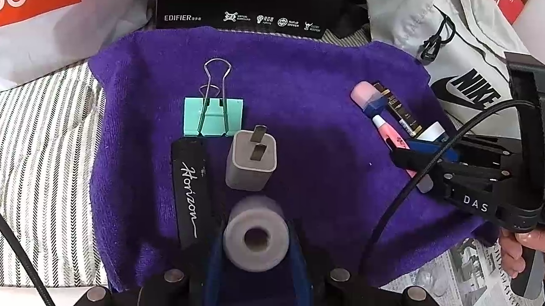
A puck slides from the black Horizon bar near <189, 188> horizontally toward the right border of the image. Will it go over the image's central vertical line?
=> yes
Reading the picture as a north-up map, is the white tape roll near <255, 233> further north than the green binder clip near <213, 116>?
=> no
With pixel x increasing to the right, is the black Horizon bar near <189, 188>'s x-coordinate minus the image centre's x positive or negative?
=> negative
